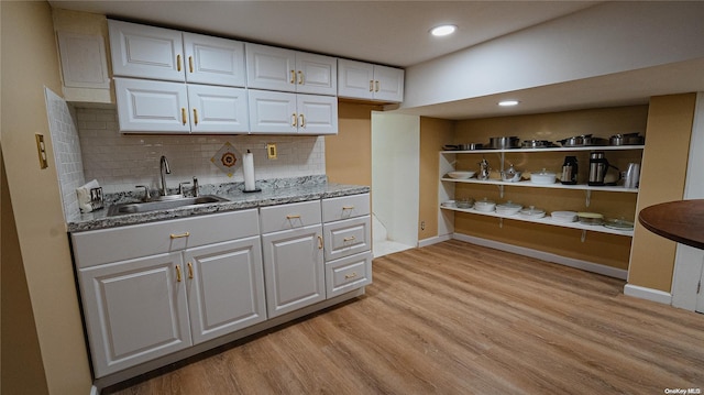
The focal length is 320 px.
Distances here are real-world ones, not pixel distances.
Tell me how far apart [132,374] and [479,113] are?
12.7ft

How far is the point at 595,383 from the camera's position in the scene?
171 cm

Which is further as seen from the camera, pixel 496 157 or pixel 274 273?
pixel 496 157

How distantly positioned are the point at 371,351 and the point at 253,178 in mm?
1539

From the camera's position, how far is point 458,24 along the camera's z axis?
209 centimetres

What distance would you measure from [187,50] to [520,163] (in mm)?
3582

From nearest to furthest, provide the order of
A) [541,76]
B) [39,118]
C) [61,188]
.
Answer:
1. [39,118]
2. [61,188]
3. [541,76]

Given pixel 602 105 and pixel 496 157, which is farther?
pixel 496 157

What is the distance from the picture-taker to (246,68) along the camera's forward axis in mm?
2260

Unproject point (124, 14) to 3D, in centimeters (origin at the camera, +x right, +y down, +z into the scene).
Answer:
(-133, -107, 184)

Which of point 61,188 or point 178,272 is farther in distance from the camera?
point 178,272

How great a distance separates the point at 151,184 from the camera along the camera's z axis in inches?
89.0

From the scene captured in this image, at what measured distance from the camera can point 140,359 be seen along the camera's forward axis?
5.81 feet

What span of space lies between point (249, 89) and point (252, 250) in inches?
45.3

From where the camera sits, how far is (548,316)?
2395 mm

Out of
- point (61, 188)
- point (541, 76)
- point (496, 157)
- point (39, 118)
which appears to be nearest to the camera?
point (39, 118)

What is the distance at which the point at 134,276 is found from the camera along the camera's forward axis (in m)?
1.71

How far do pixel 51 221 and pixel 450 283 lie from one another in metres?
2.87

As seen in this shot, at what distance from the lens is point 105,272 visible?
163 centimetres

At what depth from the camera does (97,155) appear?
2068mm

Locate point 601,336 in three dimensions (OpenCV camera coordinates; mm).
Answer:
(1683, 936, 2133)

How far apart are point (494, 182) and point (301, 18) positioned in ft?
9.23

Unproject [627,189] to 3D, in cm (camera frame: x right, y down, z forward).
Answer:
(242, -7, 278)
